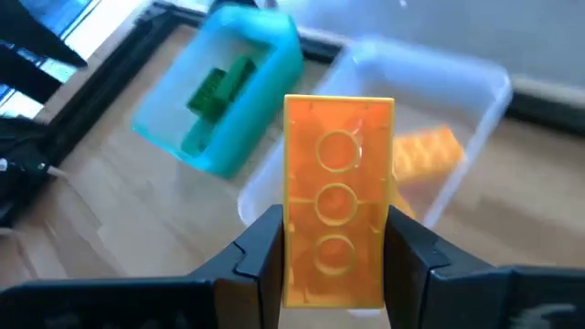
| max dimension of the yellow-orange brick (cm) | 6.2 |
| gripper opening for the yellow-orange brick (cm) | 3.1 |
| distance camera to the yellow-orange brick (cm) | 8.6 |
